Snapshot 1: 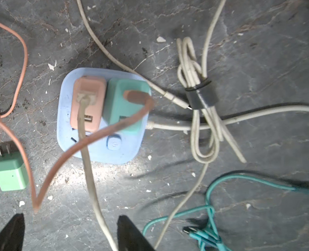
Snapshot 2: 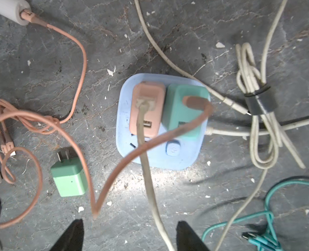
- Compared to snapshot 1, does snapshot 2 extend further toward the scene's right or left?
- left
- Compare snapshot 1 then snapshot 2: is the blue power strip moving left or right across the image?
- right
